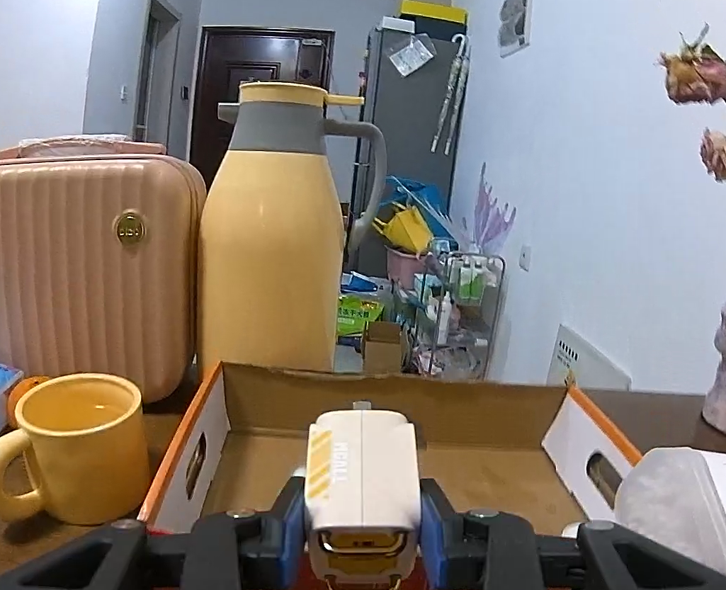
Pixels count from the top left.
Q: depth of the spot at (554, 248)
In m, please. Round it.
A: 1.7
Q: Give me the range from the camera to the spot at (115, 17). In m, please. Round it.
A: 2.4
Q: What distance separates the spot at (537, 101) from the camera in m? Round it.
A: 1.9
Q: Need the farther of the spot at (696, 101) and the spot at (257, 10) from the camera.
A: spot at (257, 10)
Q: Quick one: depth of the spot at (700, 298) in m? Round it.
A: 1.0
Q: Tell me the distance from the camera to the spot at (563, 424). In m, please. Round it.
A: 0.5
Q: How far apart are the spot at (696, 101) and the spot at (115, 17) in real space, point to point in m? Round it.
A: 3.0
